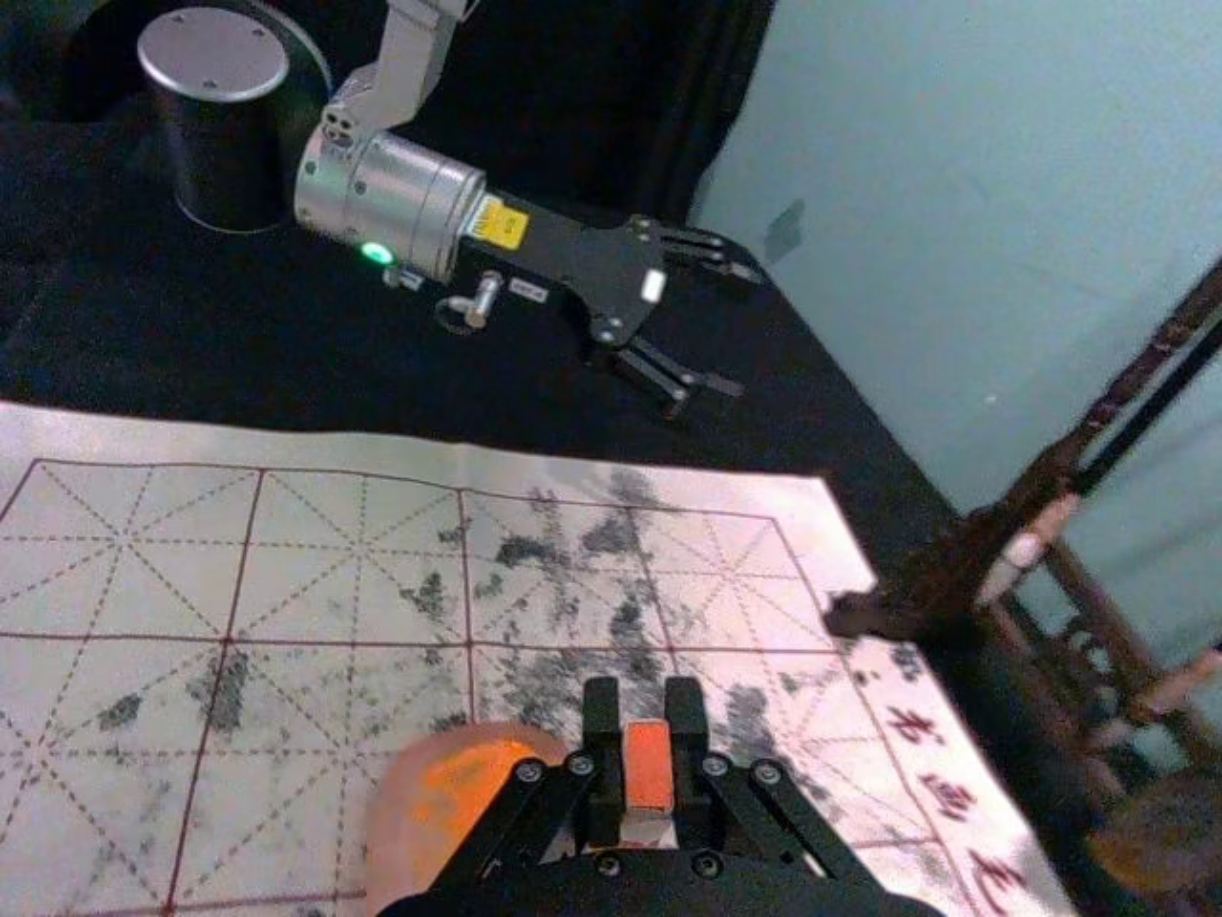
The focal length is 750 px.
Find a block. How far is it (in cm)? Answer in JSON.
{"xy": [648, 770], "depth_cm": 14.0}
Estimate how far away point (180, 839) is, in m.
0.24
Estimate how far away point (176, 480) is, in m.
0.36
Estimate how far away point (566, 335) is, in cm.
57.0
